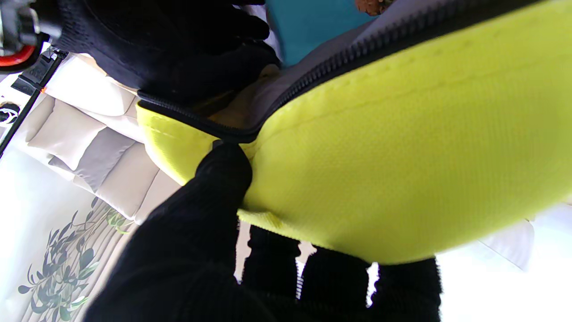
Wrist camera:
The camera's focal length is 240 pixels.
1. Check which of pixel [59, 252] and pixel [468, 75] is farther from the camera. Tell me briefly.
Pixel [59, 252] lies farther out.
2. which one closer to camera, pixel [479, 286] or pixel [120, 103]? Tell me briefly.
I'd say pixel [479, 286].
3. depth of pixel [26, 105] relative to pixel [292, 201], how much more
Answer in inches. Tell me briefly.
Around 32.3 inches deeper.
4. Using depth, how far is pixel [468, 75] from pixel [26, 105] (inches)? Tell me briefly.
Roughly 52.0 inches in a straight line.
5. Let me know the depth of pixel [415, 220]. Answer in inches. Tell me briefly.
Looks like 3.0 inches.
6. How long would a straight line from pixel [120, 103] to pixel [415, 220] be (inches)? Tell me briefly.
Looks like 37.6 inches.
